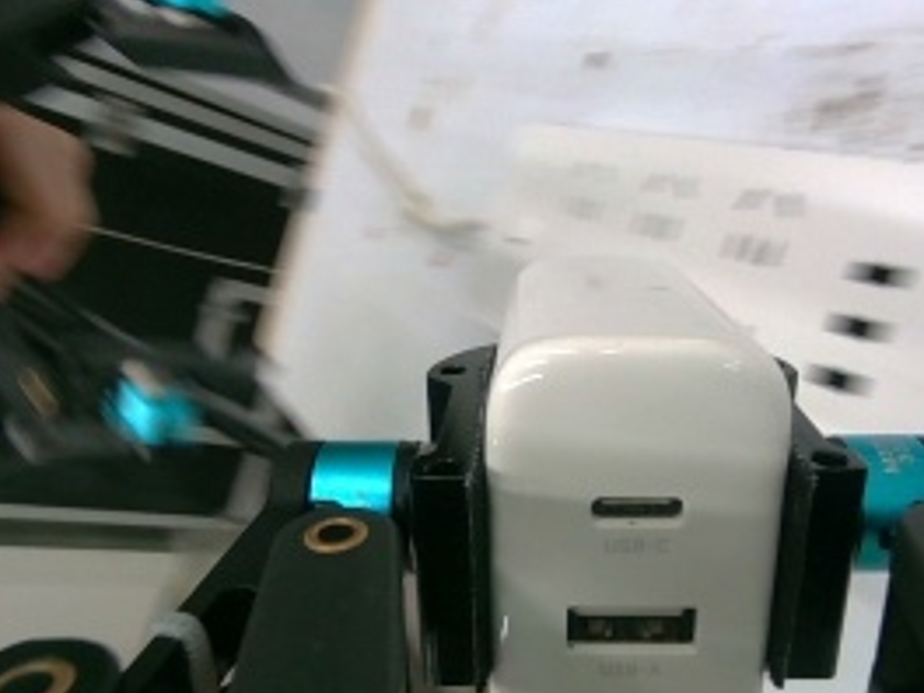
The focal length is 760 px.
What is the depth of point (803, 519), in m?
0.078
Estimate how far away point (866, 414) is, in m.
0.182
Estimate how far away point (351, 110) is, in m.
0.569
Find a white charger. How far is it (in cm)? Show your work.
Location: (642, 404)
Edge pixels: (491, 516), (778, 516)
Size in pixels = 778 - 491 = 287 px
Actual size: about 3.0 cm
Distance from the camera = focal length * actual size / size in pixels = 760 * 3.0 / 287 = 7.9 cm
